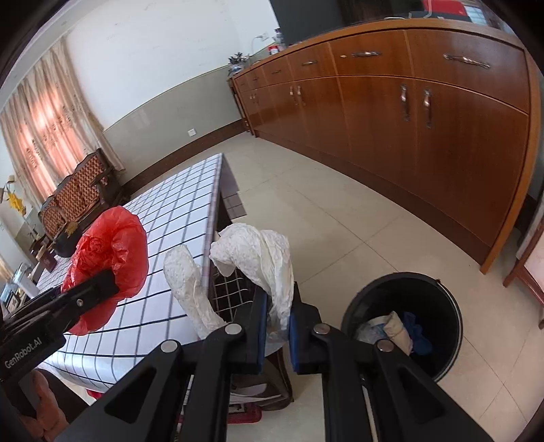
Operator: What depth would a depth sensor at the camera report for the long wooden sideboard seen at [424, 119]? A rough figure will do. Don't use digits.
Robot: four hundred fifty-four millimetres
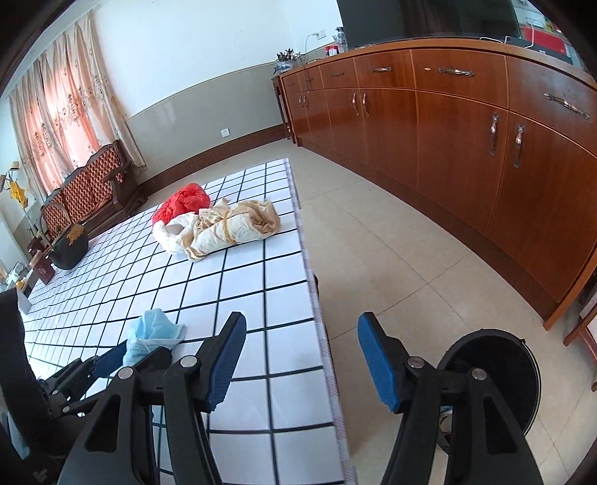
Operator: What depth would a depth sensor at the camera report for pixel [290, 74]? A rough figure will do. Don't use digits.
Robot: one thousand four hundred twenty-nine millimetres
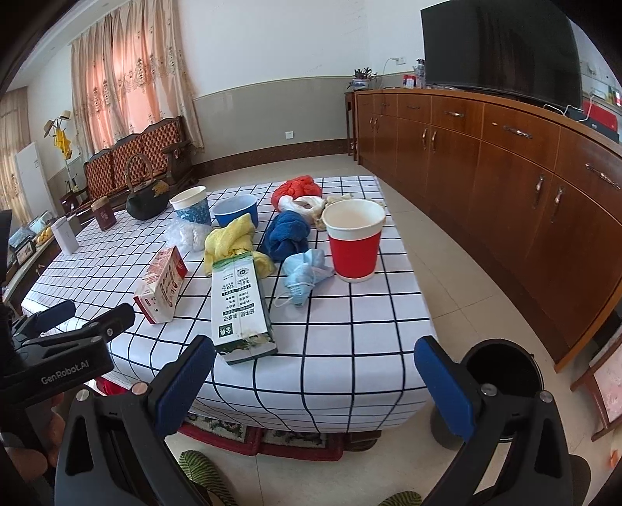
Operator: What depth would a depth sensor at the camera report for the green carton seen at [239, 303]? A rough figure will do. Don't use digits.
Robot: two hundred twenty-six millimetres
